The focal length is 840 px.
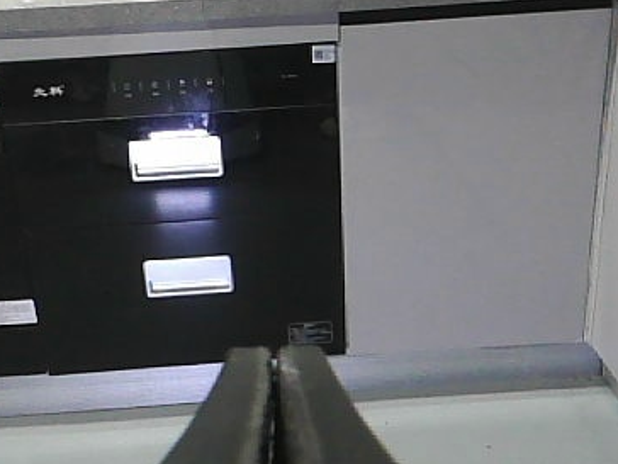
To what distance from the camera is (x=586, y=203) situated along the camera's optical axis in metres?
1.576

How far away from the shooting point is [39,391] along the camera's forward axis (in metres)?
1.697

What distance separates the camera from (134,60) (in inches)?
55.93

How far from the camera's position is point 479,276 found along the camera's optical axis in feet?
5.359

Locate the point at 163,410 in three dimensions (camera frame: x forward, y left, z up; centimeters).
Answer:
(172.1, 29.0, -35.7)

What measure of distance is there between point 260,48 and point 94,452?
2.660ft

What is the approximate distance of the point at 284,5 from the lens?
1383mm

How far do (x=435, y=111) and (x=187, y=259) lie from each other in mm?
524

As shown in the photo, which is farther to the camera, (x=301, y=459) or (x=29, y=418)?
(x=29, y=418)

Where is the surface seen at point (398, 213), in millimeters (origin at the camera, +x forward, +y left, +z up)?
(1568, -162, 34)

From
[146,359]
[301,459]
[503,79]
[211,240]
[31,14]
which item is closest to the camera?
[301,459]

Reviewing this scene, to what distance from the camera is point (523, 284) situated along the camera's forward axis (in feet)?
5.405

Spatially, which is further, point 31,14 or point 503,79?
point 503,79

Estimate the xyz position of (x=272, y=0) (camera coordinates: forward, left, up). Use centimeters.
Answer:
(137.7, 5.9, 37.5)

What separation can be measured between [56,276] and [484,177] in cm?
80.3

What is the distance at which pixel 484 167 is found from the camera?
60.50 inches

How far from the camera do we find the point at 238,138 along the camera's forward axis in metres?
1.492

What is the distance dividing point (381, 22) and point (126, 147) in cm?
48.7

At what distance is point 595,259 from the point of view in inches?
63.64

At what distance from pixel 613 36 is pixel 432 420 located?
0.764 m

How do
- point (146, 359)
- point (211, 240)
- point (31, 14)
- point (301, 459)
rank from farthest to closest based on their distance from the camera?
1. point (146, 359)
2. point (211, 240)
3. point (31, 14)
4. point (301, 459)

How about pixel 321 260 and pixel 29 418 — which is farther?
pixel 29 418

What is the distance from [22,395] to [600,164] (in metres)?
1.177
